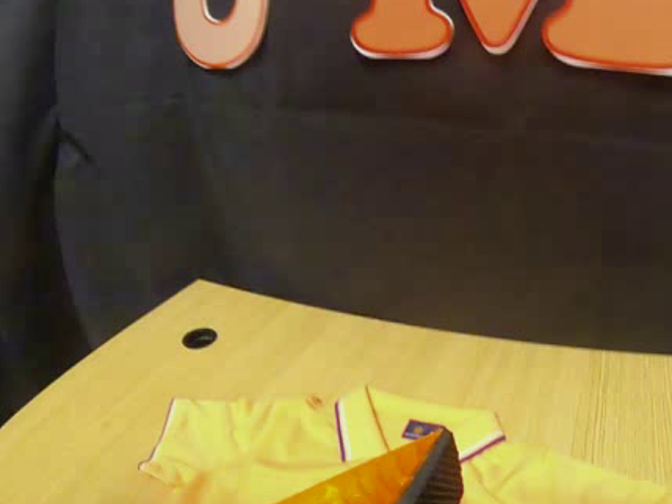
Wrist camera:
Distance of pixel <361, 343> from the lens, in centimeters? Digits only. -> 62.7
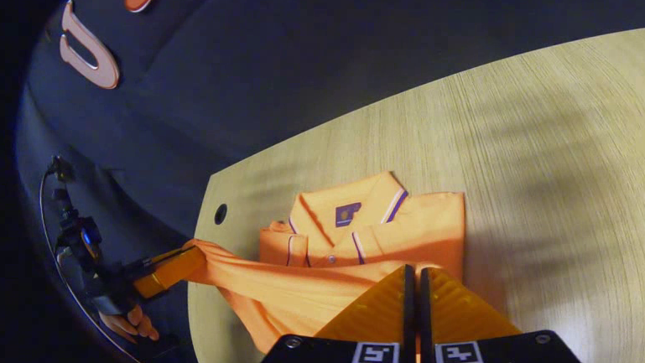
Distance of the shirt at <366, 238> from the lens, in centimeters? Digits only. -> 26.7
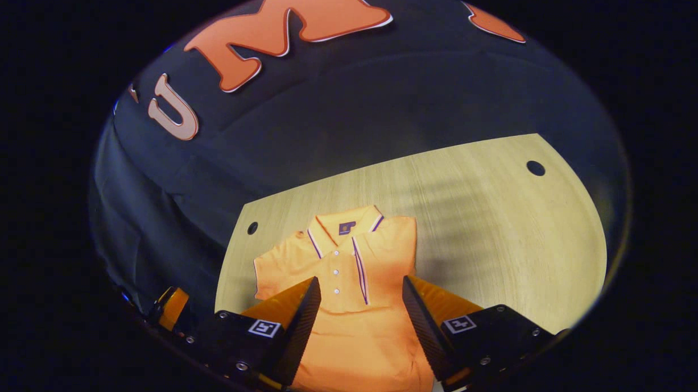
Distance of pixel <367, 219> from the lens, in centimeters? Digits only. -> 35.1
